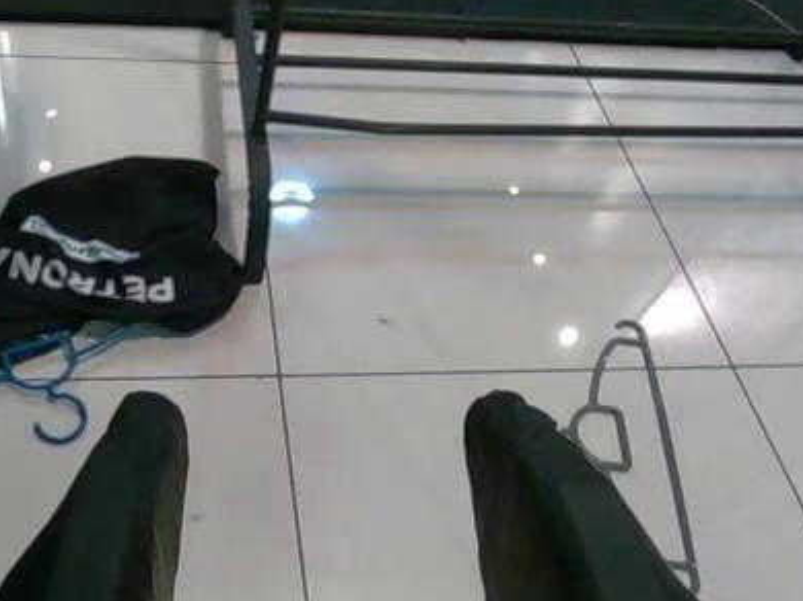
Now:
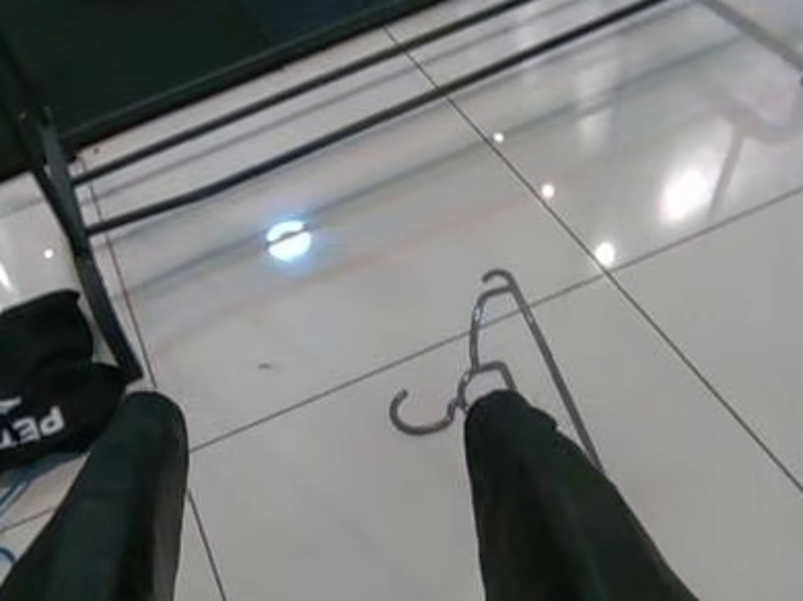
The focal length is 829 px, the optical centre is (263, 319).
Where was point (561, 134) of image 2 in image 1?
[716, 219]
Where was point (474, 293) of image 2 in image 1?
[605, 335]
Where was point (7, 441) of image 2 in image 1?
[110, 291]
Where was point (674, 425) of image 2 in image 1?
[762, 529]
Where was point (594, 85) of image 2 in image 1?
[754, 187]
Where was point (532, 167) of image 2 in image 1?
[683, 238]
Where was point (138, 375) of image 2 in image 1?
[258, 280]
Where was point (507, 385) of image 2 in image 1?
[619, 436]
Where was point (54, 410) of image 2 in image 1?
[167, 281]
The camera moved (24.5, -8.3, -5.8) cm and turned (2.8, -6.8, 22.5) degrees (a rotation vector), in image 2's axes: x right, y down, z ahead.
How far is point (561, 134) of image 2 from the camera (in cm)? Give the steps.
Match in image 1: (716, 219)
Lens distortion: small
With the camera's turn undone = (716, 219) rotated by (-2.8, 6.8, -22.5) degrees = (773, 58)
Shift in x = 773 - 561 = 212 px
Pixels from centre = 773 - 263 = 510 px
Depth = (focal length × move right - pixels from centre × move ahead) / shift = (829 × 24.5 - 510 × (-5.8)) / 212 = (20310.5 - (-2958)) / 212 = 23268.5 / 212 = 109.8 cm
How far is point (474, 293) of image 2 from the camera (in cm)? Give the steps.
Match in image 1: (605, 335)
Lens distortion: small
With the camera's turn undone = (605, 335) rotated by (-2.8, 6.8, -22.5) degrees = (710, 217)
Shift in x = 710 - 474 = 236 px
Pixels from centre = 710 - 263 = 447 px
Depth = (focal length × move right - pixels from centre × move ahead) / shift = (829 × 24.5 - 447 × (-5.8)) / 236 = (20310.5 - (-2592.6)) / 236 = 22903.1 / 236 = 97.0 cm
